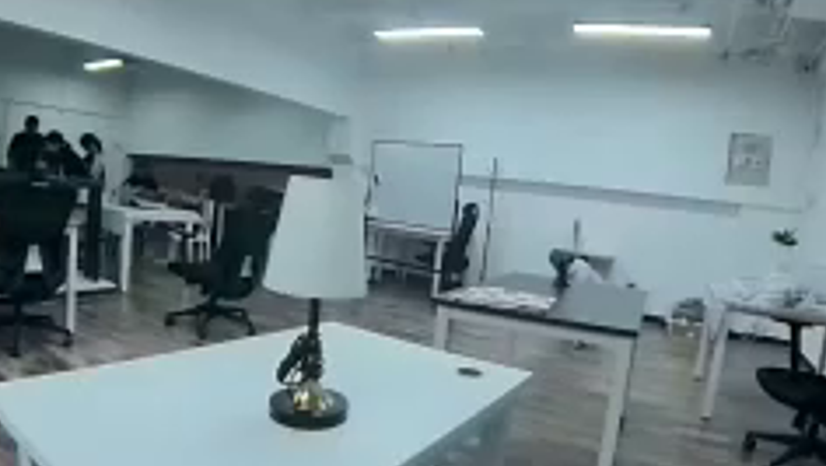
Could you tell me the width of the shade located at (320, 225)? Tell me briefly.

About 12.9 cm across.

Give the depth of the shade located at (320, 225) relative to the camera. Tell me briefly.

Roughly 75.3 cm from the viewpoint.

